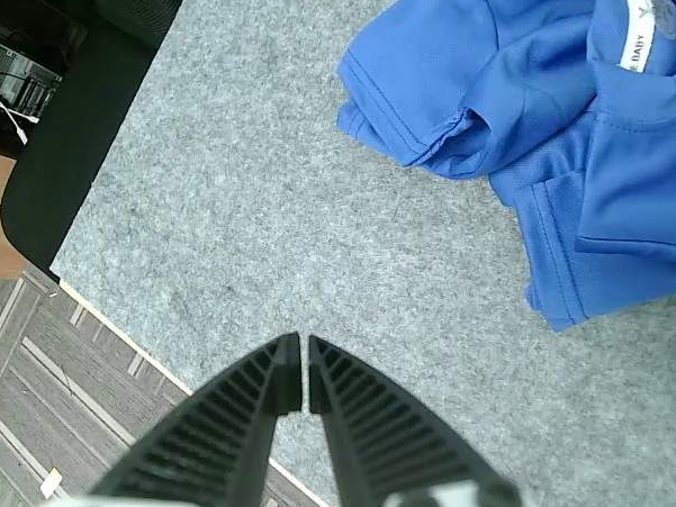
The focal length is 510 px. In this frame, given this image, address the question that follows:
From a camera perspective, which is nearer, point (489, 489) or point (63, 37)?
point (489, 489)

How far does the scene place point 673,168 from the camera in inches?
9.08

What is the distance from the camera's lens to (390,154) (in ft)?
1.023

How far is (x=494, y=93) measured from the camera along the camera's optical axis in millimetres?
242

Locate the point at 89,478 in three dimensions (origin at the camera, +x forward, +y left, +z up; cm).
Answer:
(122.0, 60.4, -54.6)

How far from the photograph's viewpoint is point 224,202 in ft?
1.196

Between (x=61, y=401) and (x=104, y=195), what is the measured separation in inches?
43.10

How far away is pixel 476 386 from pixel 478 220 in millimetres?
95

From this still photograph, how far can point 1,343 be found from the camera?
136.0 cm

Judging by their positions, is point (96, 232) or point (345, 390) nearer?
point (345, 390)

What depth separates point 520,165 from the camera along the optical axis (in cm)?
27.7

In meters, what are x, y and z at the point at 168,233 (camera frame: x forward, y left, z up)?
(0.380, 0.128, 0.015)

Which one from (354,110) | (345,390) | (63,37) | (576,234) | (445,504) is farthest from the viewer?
(63,37)

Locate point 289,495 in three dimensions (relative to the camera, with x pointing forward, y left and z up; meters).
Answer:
(1.007, 0.096, -0.482)

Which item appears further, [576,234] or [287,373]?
[576,234]

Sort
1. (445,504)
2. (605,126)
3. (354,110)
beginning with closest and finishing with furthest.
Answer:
(445,504), (605,126), (354,110)

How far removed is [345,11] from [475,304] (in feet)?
0.695

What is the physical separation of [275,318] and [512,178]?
173 mm

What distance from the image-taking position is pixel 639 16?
0.227 metres

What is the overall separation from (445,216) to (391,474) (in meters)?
0.237

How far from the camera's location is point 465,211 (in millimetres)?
303

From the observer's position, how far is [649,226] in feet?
0.747

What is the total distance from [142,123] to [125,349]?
95.8 cm
